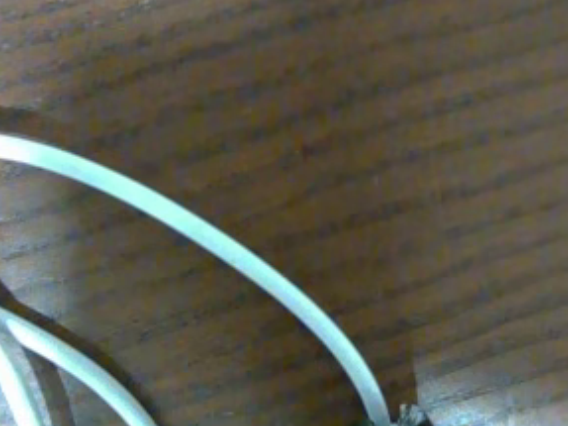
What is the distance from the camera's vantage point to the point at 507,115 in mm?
88

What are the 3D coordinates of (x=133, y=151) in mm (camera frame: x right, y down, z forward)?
(-20, -8, 90)

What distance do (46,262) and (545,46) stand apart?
75 millimetres

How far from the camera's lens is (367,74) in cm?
8.8

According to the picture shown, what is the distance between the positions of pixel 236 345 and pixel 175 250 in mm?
16

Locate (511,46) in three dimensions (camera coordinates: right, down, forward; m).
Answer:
(0.032, -0.023, 0.087)

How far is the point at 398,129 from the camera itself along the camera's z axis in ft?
0.291

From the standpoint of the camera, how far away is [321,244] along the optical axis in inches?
3.58

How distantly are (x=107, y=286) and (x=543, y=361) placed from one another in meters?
0.064

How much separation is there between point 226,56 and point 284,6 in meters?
0.010

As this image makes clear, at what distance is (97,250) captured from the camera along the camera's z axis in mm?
92

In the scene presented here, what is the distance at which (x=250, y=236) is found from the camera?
0.299ft

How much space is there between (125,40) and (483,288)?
0.060 meters

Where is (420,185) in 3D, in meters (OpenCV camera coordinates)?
(0.019, -0.004, 0.089)

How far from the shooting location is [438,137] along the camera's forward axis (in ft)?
0.290

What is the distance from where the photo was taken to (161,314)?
3.66 inches

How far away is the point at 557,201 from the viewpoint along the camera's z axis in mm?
89

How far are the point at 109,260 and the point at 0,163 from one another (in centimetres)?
1.9
